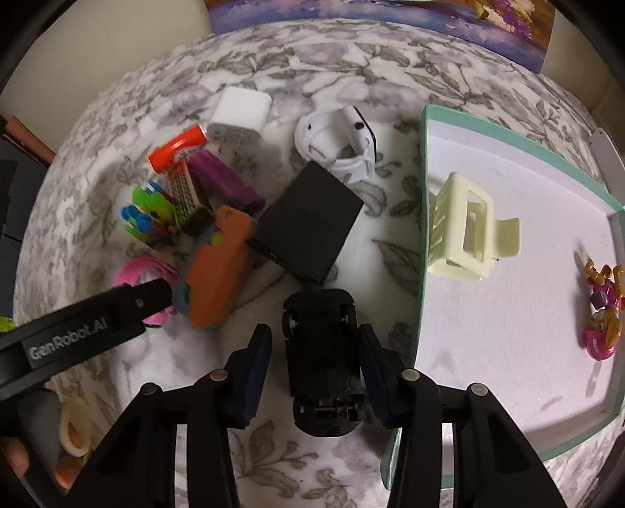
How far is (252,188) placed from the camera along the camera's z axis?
0.474 ft

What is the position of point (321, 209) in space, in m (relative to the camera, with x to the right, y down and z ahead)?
(0.005, -0.028, 0.111)

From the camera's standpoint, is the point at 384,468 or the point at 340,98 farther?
the point at 340,98

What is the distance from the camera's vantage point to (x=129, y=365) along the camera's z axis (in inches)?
5.49

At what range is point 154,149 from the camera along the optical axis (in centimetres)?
18.7

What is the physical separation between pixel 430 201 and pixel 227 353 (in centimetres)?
15.4

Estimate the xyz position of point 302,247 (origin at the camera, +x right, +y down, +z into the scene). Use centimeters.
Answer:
(-0.4, -0.9, 10.7)

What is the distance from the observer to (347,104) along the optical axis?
6.30 inches

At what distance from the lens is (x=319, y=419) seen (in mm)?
95

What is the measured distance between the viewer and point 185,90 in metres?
0.19

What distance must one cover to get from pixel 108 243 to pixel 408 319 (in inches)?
10.21

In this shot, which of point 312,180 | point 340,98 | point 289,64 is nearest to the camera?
point 312,180

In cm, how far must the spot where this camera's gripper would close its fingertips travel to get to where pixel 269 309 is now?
2.9

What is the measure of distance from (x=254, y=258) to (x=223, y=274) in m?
0.02

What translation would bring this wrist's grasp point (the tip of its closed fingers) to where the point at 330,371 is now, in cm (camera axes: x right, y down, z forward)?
(0.8, 1.0, -2.9)

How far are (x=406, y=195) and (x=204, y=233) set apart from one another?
12.6 centimetres

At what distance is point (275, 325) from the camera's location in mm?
133

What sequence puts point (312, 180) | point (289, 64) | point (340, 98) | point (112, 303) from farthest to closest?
point (289, 64) → point (340, 98) → point (312, 180) → point (112, 303)

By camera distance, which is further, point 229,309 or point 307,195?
point 229,309

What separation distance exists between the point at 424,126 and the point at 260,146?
0.385ft

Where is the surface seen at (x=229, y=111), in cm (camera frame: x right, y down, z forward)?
(-5.9, -11.2, 13.7)

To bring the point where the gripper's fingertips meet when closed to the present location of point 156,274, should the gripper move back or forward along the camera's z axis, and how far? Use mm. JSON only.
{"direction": "forward", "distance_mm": 22}

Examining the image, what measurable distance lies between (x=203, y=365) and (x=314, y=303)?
0.286ft

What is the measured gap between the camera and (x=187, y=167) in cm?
14.7

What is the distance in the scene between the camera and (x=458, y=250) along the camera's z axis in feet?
0.31

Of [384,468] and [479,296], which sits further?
[479,296]

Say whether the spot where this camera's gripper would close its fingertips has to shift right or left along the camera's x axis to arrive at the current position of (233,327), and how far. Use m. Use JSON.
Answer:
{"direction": "left", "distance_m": 0.048}
